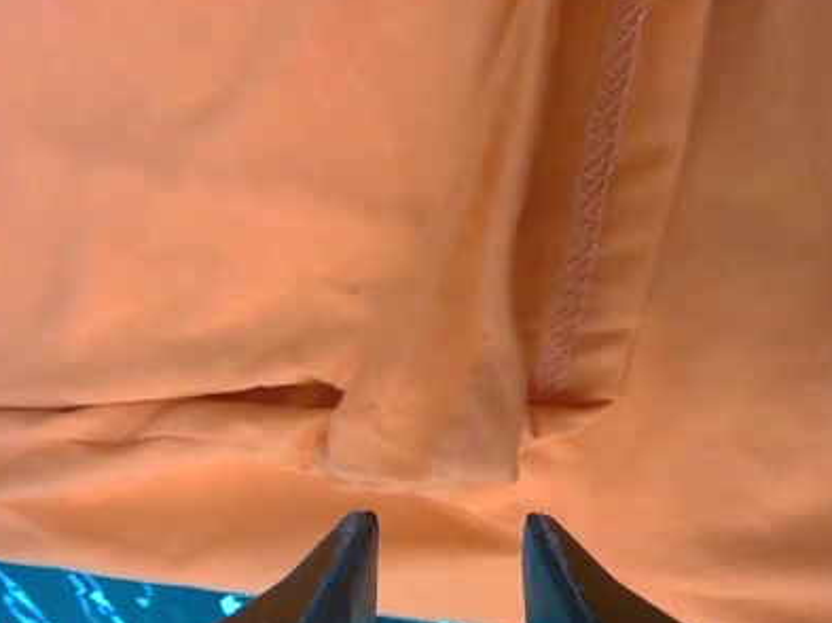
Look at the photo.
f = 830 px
Right now, the orange cloth located at 691,232 is 2.8 in from the gripper tips.
